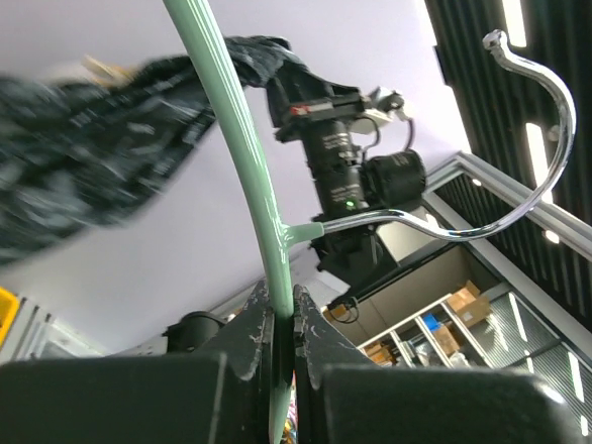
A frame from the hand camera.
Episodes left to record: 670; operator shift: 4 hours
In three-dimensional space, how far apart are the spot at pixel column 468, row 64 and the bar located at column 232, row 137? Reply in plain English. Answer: Measured in 3D, the distance from the spot at pixel column 468, row 64 to the bar located at column 232, row 137 is 138.8 inches.
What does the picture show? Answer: A black gripper holds a pale green pole with a curved shiny metal hook, with a black robot arm and shelves of boxes behind it.
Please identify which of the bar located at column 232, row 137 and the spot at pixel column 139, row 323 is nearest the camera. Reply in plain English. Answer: Out of the bar located at column 232, row 137 and the spot at pixel column 139, row 323, closest to the camera is the bar located at column 232, row 137.
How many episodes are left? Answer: There are 670 episodes left to record.
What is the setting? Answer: It is an indoor workspace with ceiling lights and shelves holding cardboard boxes.
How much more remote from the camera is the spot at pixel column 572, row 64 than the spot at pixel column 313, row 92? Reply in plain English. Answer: The depth offset of the spot at pixel column 572, row 64 relative to the spot at pixel column 313, row 92 is 67.7 inches.
